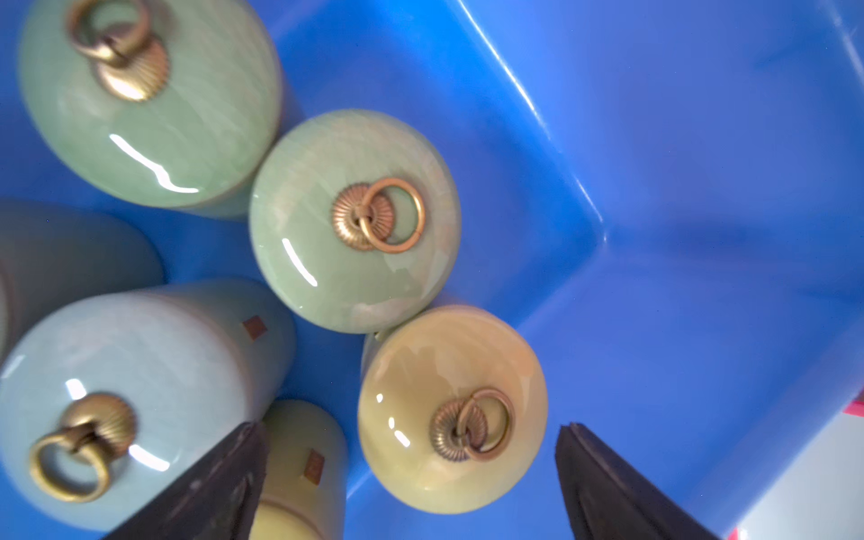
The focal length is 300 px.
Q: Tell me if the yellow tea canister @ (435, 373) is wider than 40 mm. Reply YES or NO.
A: YES
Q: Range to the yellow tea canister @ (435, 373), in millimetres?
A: about 114 mm
